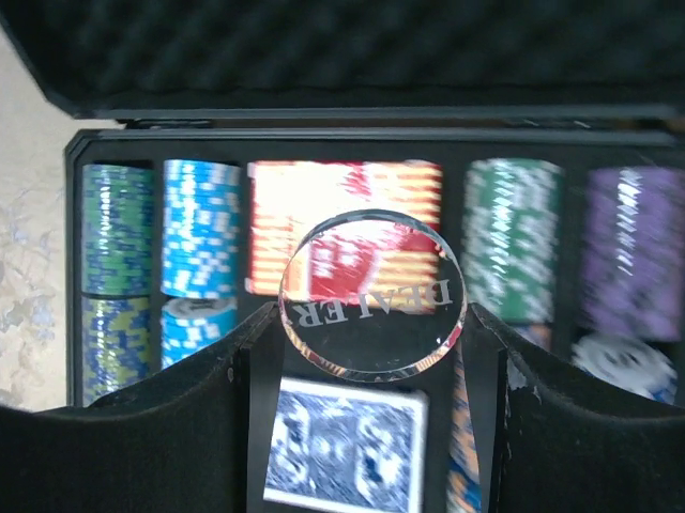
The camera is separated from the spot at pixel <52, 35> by 25.1 cm.
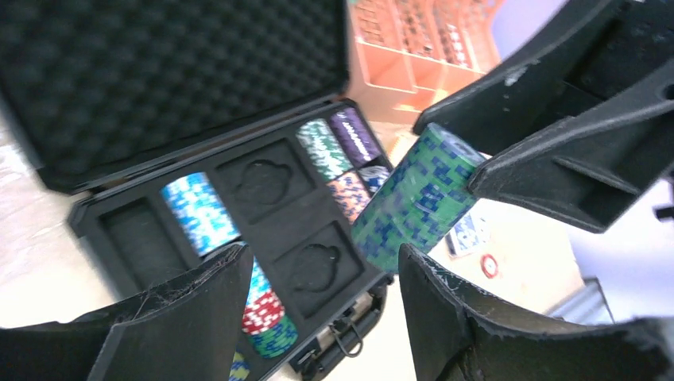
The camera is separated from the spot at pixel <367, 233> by 17.2 cm.
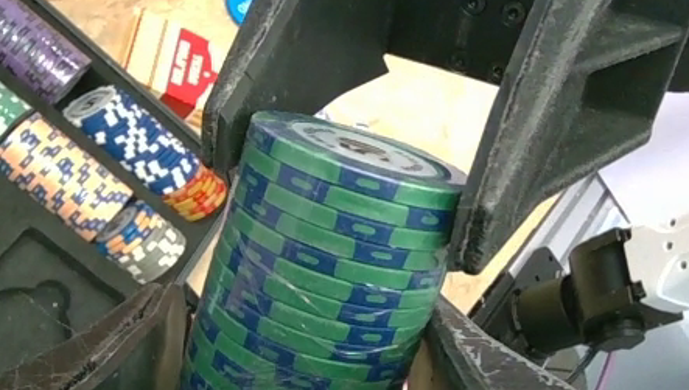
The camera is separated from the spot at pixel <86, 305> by 36.0 cm.
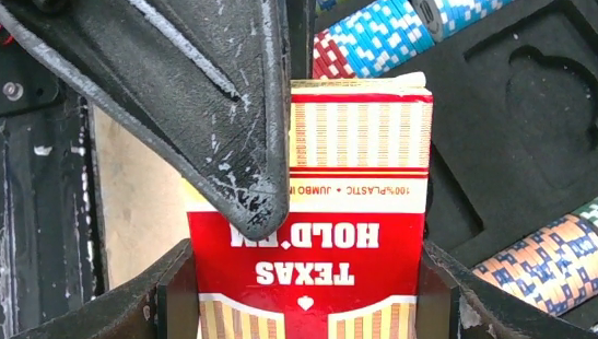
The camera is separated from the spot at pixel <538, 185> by 23.9 cm.
